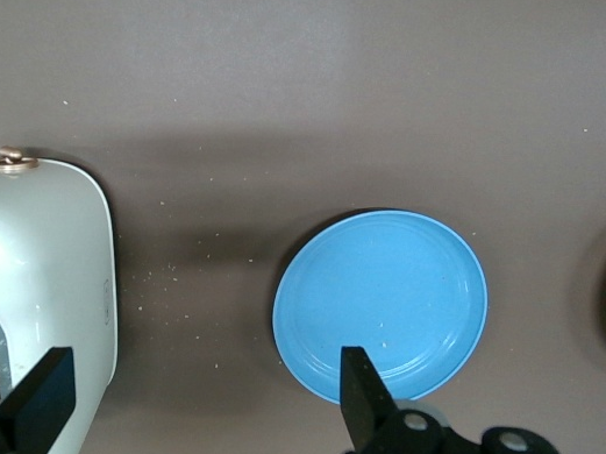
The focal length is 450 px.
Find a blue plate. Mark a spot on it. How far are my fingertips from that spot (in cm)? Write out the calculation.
Where the fingertips would meet: pixel (209, 355), depth ≈ 16.4 cm
Blue plate: pixel (378, 298), depth ≈ 42.8 cm
Ahead = object depth - fingertip depth = 42.8 - 16.4 = 26.4 cm
Right of the fingertips ≈ 14.5 cm
Down from the fingertips ≈ 4.6 cm
Straight-line distance = √(ahead² + right² + down²) = √(26.4² + 14.5² + 4.6²) = 30.5 cm
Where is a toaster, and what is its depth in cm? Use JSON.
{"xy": [13, 250], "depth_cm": 25.2}
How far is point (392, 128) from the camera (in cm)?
40.0
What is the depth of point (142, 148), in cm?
39.6
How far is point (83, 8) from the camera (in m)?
0.37
